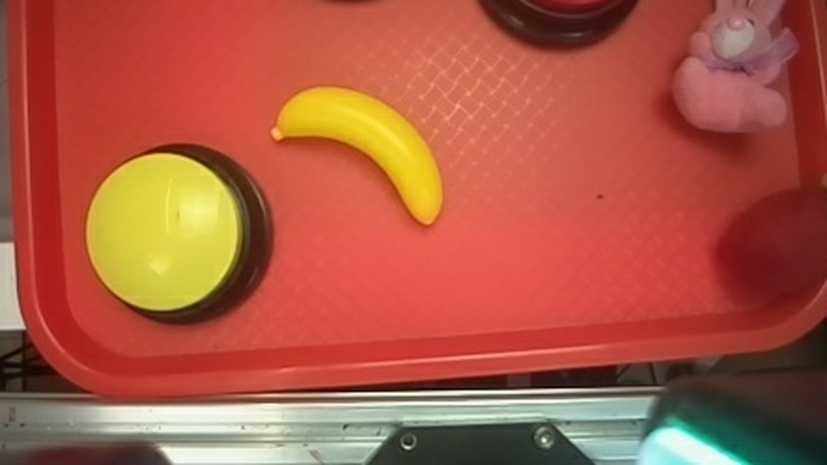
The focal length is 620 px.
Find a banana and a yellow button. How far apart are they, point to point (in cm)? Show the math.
Banana: at (364, 146), depth ~ 28.7 cm
Yellow button: at (168, 230), depth ~ 27.0 cm
Difference across the image ~ 9.4 cm
Depth difference = 28.7 - 27.0 = 1.7 cm
Total distance = sqrt(difference across the image**2 + depth difference**2) = sqrt(9.4**2 + 1.7**2) = 9.6 cm
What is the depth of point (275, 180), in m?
0.303
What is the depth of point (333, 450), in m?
0.294
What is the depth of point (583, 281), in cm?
30.3
